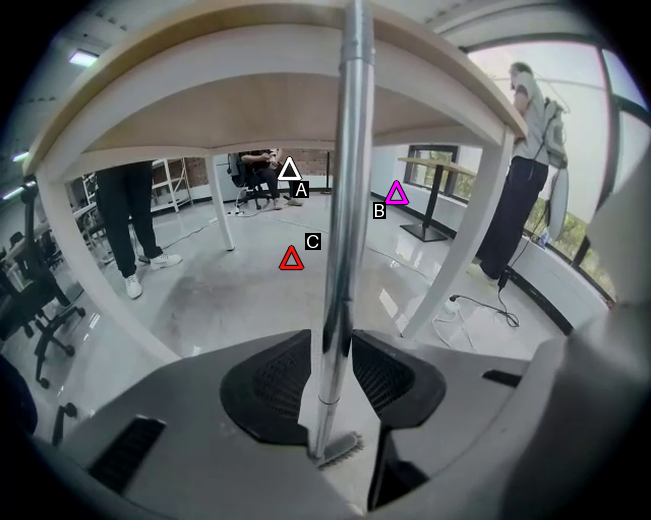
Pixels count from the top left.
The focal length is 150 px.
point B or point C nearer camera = Point C.
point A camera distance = 1.85 metres.
